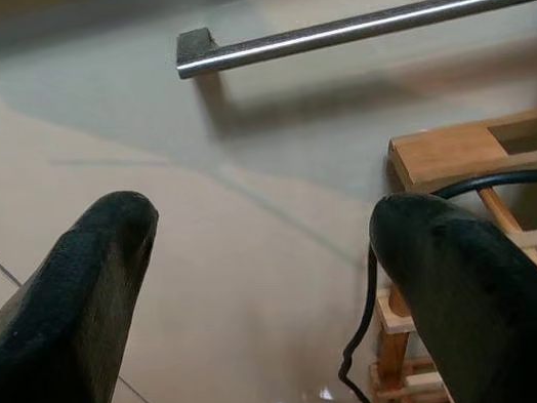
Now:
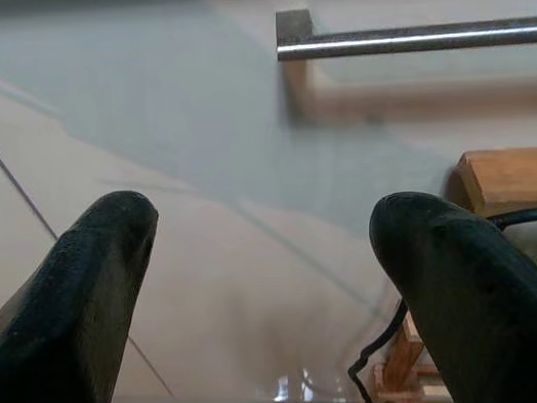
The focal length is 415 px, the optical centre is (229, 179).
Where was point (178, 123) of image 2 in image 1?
[114, 152]
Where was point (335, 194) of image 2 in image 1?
[282, 198]
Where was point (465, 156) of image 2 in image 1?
[392, 142]
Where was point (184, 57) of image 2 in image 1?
[103, 88]
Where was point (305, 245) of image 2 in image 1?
[268, 253]
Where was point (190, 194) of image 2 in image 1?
hidden
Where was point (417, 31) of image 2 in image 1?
[302, 31]
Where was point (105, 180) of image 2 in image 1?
[57, 219]
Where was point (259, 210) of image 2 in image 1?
[214, 225]
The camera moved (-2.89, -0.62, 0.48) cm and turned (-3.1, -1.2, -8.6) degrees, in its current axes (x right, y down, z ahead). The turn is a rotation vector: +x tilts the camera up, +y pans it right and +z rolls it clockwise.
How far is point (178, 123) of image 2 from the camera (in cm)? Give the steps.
Same point in image 1: (114, 152)
Lens distortion: small
With the camera's turn undone = (114, 152) rotated by (3.1, 1.2, 8.6) degrees = (130, 113)
Parallax in x = 130 - 178 = -48 px
Pixels from centre = 130 - 229 = -99 px
Depth = (focal length × move right - pixels from centre × move ahead) / parallax = (415 × (-2.89) - (-99) × 0.48) / (-48) = (-1199.35 - (-47.52)) / (-48) = -1151.83 / (-48) = 24.0 cm
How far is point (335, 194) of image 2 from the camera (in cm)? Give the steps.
Same point in image 1: (282, 198)
Lens distortion: small
With the camera's turn undone = (282, 198) rotated by (3.1, 1.2, 8.6) degrees = (289, 184)
Parallax in x = 289 - 335 = -46 px
Pixels from centre = 289 - 229 = 60 px
Depth = (focal length × move right - pixels from centre × move ahead) / parallax = (415 × (-2.89) - 60 × 0.48) / (-46) = (-1199.35 - 28.8) / (-46) = -1228.15 / (-46) = 26.7 cm
